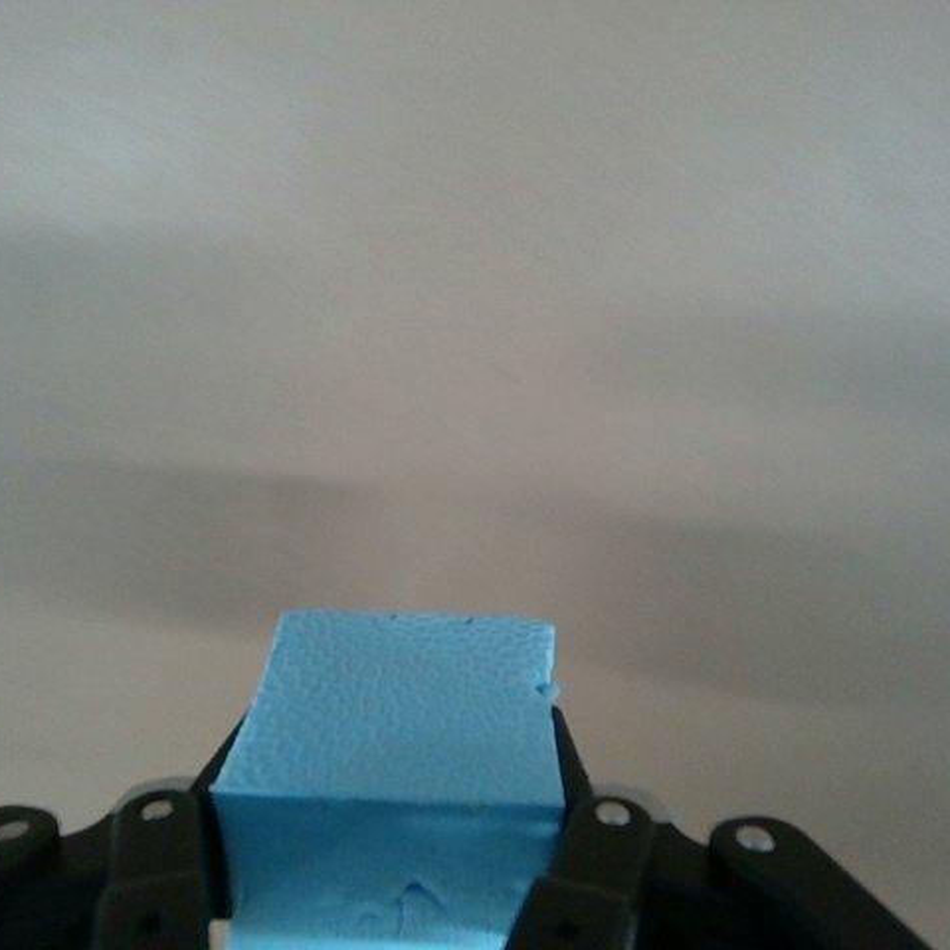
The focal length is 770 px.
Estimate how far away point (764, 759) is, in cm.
32.9
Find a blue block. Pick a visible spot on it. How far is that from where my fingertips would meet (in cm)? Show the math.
Where the fingertips would meet: at (405, 773), depth ≈ 16.4 cm
Blue block: at (388, 790), depth ≈ 11.4 cm
Forward = object depth − fingertip depth = 11.4 − 16.4 = -5.0 cm
Right of the fingertips ≈ 0.1 cm
Down from the fingertips ≈ -1.7 cm
Total distance = √(forward² + right² + down²) = √((-5.0)² + 0.1² + (-1.7)²) = 5.3 cm
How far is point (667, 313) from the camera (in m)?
0.279
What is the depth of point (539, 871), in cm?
11.5
